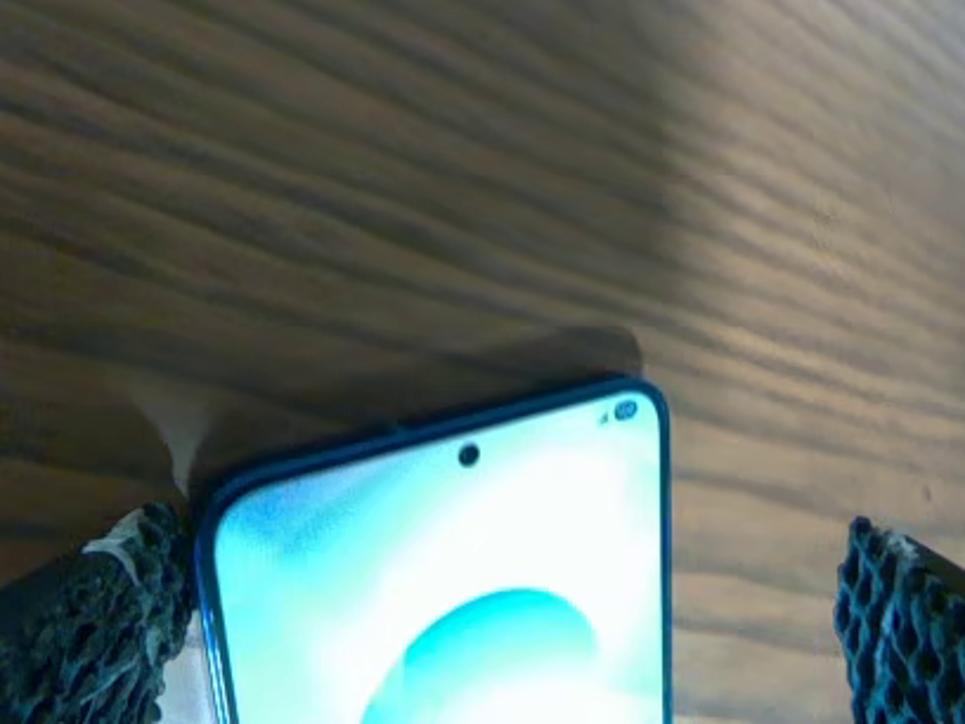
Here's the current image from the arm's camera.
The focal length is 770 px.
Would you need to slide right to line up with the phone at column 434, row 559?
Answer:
No
